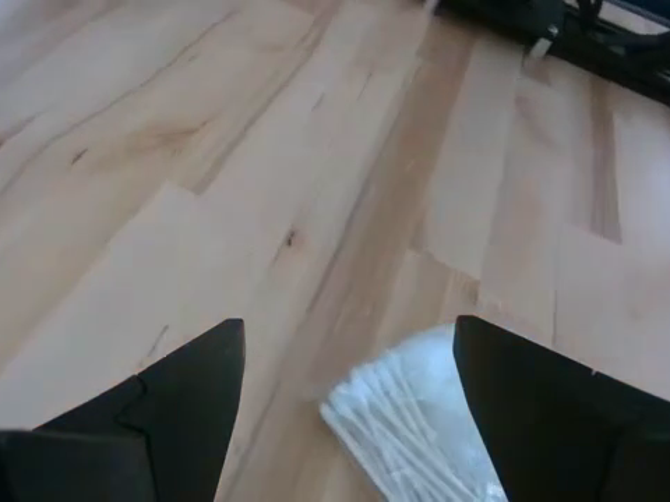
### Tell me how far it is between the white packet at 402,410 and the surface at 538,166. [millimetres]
221 millimetres or so.

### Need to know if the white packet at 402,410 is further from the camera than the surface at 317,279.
No

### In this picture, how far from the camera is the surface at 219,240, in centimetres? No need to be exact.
Maybe 22 centimetres.

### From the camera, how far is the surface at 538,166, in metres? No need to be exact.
Close to 0.32 metres.

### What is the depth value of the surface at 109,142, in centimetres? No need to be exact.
That's 24 centimetres.

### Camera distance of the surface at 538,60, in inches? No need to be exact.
Roughly 16 inches from the viewpoint.

